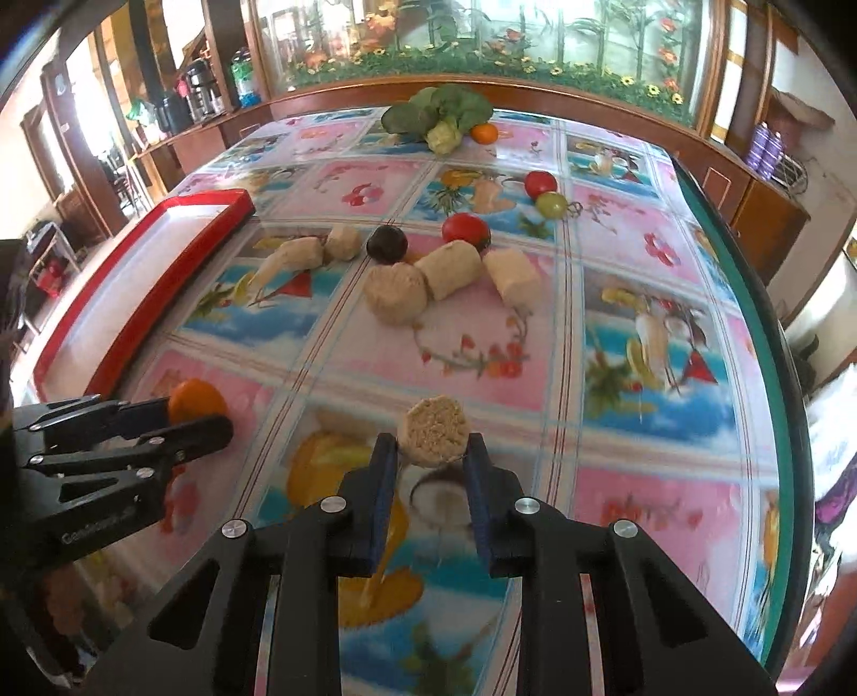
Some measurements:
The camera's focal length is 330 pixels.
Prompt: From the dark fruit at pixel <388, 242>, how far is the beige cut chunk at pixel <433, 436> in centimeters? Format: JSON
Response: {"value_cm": 15}

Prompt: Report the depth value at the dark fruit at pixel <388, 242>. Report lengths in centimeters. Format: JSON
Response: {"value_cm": 21}

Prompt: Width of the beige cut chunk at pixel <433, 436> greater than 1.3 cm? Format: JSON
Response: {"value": true}

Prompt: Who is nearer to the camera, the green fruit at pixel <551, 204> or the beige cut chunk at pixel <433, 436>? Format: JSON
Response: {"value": "beige cut chunk"}

